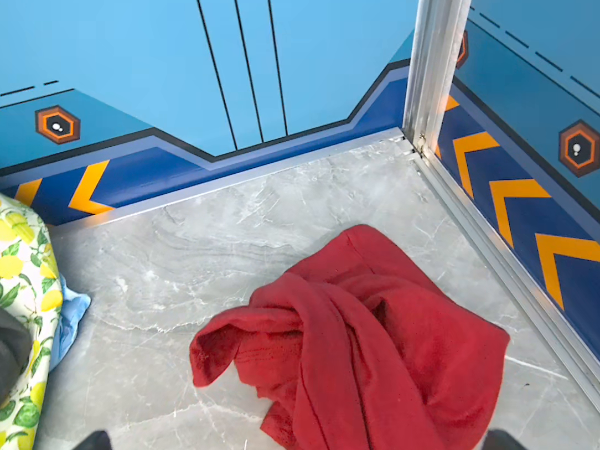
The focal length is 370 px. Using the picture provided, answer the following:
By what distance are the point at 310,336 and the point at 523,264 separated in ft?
1.11

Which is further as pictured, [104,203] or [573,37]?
[104,203]

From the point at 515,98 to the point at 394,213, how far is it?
166 mm

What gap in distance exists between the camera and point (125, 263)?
0.43m

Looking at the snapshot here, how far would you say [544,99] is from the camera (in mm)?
360

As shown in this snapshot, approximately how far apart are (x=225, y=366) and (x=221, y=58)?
1.042ft

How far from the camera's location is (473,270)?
0.39 m

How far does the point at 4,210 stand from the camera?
0.38m

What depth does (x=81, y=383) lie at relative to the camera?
34.9cm

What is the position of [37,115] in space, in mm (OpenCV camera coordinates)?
(-288, -112, 411)

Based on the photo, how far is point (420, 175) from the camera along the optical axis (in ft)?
1.61

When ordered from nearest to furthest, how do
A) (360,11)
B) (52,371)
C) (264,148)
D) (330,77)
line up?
(52,371), (360,11), (330,77), (264,148)

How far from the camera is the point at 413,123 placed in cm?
55.4

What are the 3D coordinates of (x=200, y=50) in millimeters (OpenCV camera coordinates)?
(-111, -180, 419)

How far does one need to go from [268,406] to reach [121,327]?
17.5 cm

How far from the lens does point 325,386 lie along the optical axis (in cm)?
22.3

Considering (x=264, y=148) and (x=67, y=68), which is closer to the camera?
(x=67, y=68)

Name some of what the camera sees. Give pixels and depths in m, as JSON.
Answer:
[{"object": "red cloth", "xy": [365, 375], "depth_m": 0.241}]
